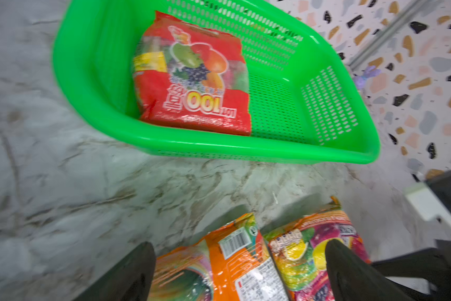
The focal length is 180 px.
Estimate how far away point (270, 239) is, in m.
0.213
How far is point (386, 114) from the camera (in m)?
0.589
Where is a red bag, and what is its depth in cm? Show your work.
Pixel: (190, 69)
Endpoints: (133, 65), (248, 79)
Apparent size = sqrt((248 - 133)^2 + (79 - 65)^2) = 116 px
Actual size ≈ 13.5 cm
Distance = focal length * actual size / apparent size = 180 * 13.5 / 116 = 20.9 cm
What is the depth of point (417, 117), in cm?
52.9
